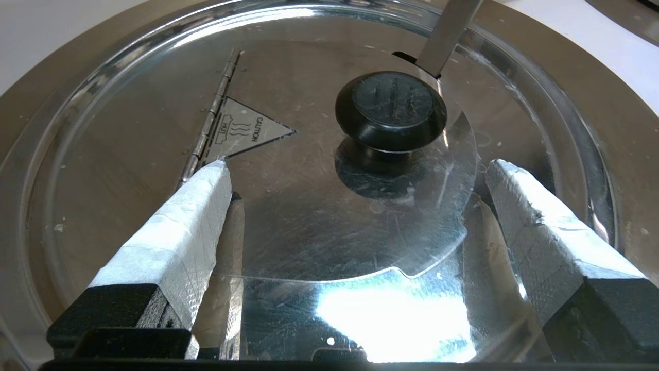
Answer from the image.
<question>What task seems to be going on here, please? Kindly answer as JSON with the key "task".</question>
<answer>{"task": "The gripper seems to be reaching for the black knob, possibly to open the hinged metal lid."}</answer>
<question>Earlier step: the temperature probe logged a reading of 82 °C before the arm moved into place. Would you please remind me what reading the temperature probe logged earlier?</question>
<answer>The temperature probe logged a reading of 82 °C.</answer>
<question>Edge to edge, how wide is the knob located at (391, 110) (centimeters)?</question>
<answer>4.4 centimetres</answer>
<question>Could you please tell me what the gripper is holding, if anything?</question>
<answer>Nothing; its jaws are open.</answer>
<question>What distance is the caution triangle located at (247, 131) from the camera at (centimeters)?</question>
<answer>15.3 centimetres</answer>
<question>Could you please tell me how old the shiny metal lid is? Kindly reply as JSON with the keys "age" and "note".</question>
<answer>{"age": null, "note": "The lid's age can't be told from the photo."}</answer>
